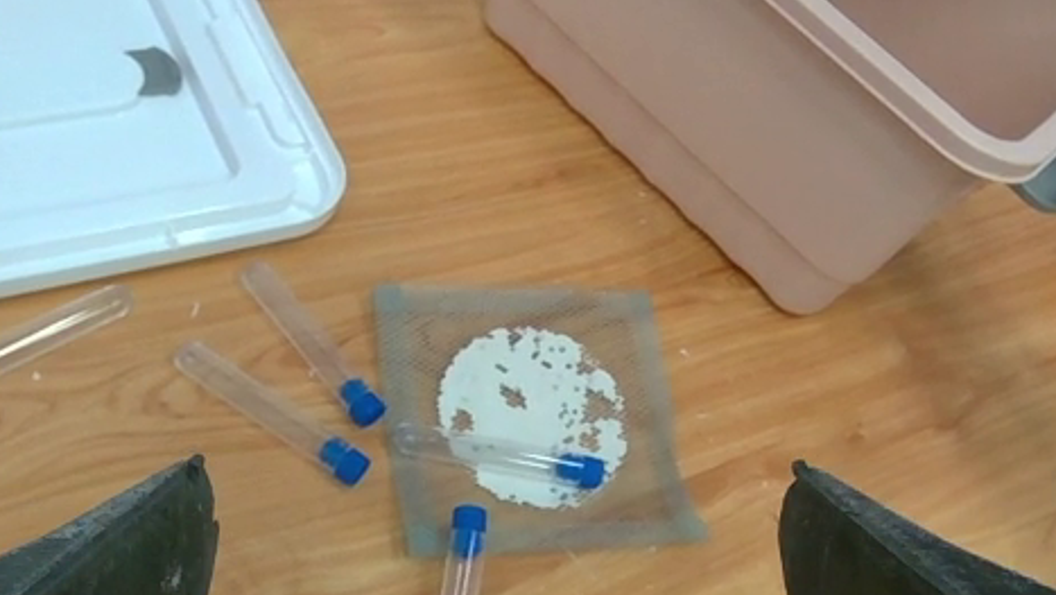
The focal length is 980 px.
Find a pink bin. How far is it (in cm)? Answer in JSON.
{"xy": [833, 39], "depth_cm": 37.7}
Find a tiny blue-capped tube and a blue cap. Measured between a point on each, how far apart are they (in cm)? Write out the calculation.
Tiny blue-capped tube: at (200, 363), depth ≈ 37.1 cm
Blue cap: at (340, 458), depth ≈ 36.4 cm
Gap in the image plane ≈ 6.5 cm
Depth gap = 37.1 - 36.4 = 0.7 cm
Distance = √(gap in the image plane² + depth gap²) = √(6.5² + 0.7²) = 6.5 cm
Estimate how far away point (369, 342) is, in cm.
40.6
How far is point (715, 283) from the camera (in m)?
0.489
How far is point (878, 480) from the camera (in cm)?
45.4
